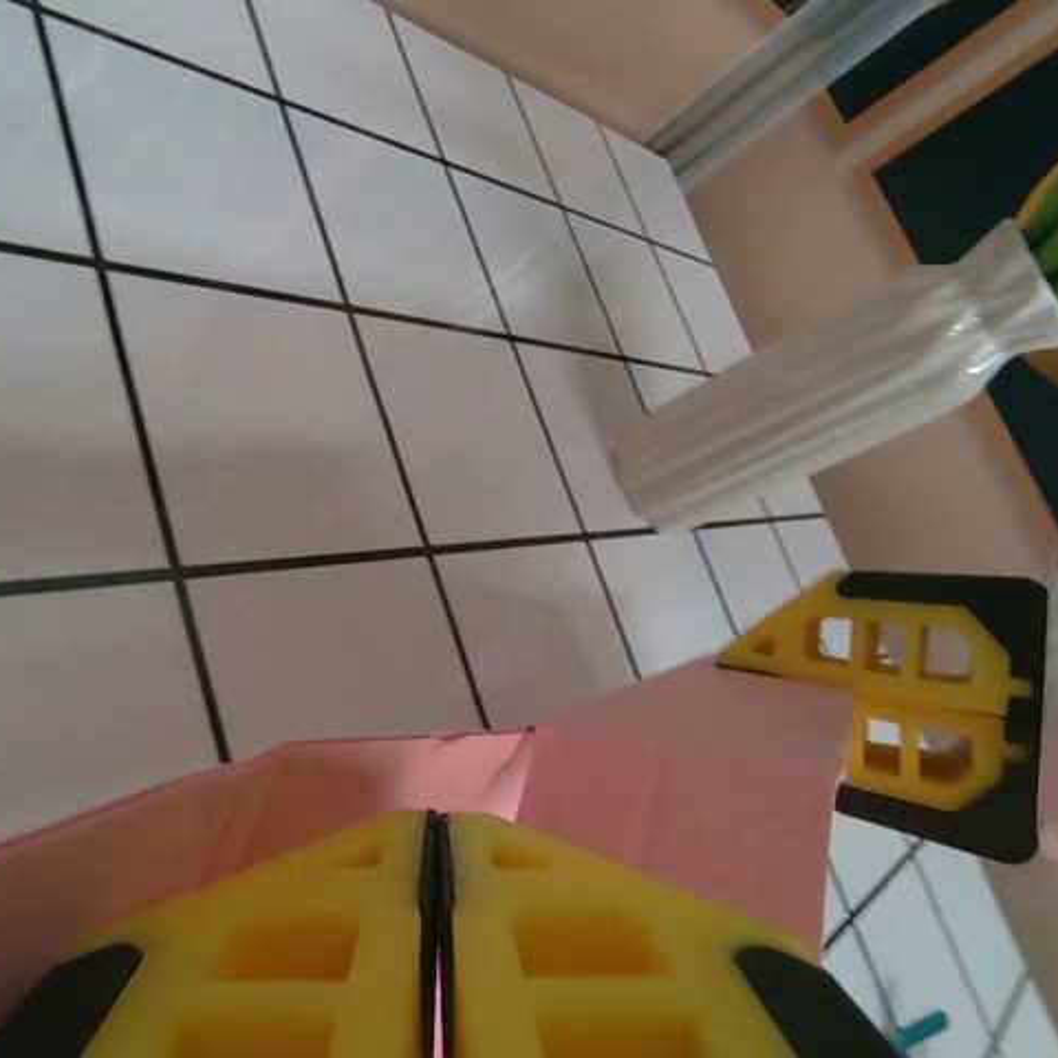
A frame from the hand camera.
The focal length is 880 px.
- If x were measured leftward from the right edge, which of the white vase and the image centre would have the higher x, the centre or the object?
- the centre
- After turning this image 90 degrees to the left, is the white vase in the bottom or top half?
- top
